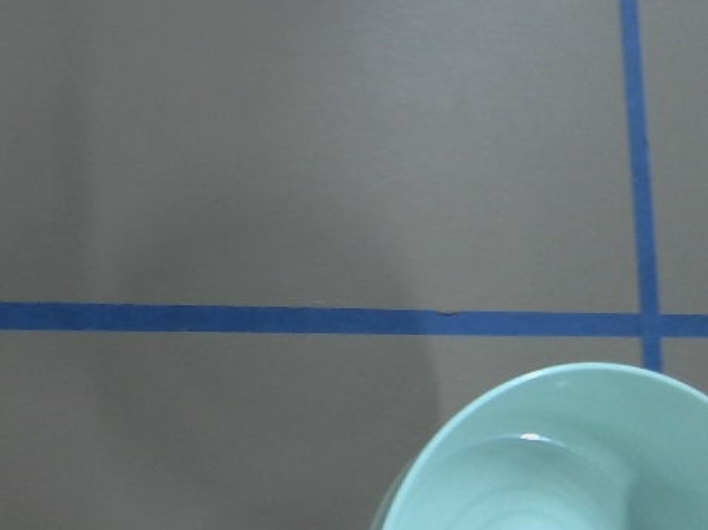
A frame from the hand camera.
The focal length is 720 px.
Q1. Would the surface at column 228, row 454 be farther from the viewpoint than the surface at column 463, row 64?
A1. no

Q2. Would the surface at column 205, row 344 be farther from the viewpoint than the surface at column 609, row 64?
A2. no

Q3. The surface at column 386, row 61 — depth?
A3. about 289 mm

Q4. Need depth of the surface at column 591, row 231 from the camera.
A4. about 306 mm

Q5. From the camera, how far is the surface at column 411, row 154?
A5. about 288 mm

